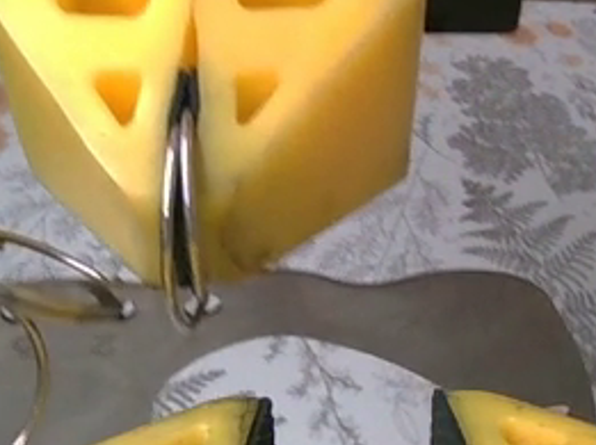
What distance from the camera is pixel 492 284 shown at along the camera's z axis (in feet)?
1.620

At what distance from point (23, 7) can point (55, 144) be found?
0.049 ft

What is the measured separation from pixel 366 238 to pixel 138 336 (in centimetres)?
14.0

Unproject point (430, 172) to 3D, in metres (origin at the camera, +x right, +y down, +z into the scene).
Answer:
(0.083, -0.032, 0.558)

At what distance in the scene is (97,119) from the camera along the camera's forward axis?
9.0cm

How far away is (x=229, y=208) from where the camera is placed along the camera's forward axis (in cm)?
8.8

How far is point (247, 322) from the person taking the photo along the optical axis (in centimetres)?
46.2

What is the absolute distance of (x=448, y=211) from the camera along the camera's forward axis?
53.4 centimetres

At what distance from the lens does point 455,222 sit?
1.733 feet

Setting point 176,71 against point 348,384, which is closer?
point 176,71

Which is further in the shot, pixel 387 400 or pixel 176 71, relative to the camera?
pixel 387 400

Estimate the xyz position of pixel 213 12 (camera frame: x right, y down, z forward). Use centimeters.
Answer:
(-0.9, -2.2, 9.3)

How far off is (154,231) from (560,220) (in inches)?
18.84

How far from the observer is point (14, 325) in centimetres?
44.8

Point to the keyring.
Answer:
[179,188]

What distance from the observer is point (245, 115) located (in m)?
0.092

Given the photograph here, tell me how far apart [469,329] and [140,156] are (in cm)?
40.0

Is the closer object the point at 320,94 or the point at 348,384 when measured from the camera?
the point at 320,94
